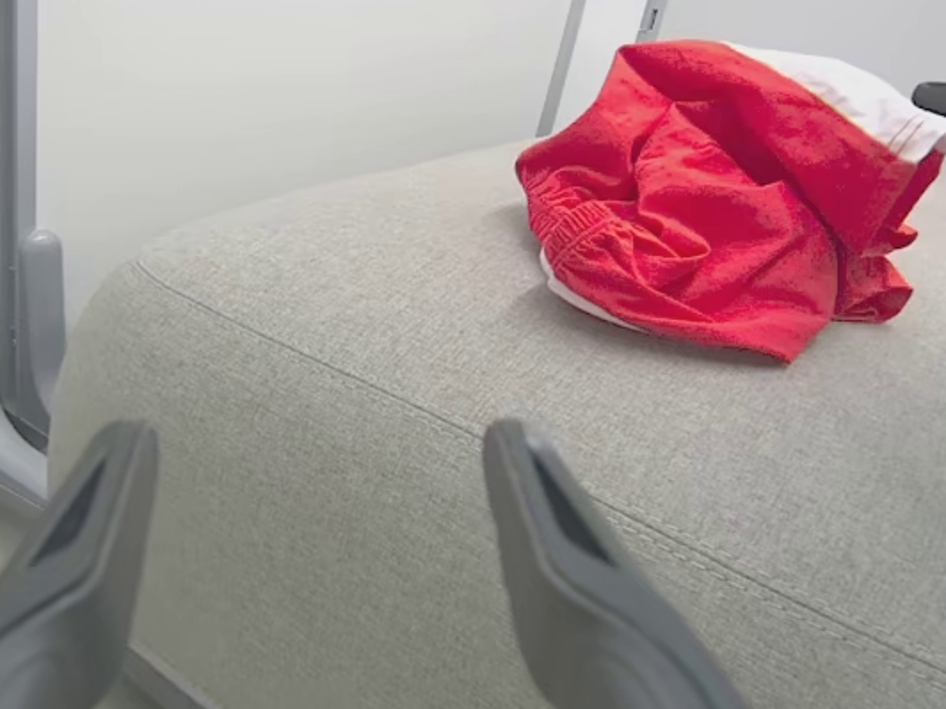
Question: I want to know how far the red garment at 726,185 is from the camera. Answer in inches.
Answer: Maybe 16.3 in.

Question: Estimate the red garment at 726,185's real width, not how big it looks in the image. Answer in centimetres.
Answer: Looks like 20.1 cm.

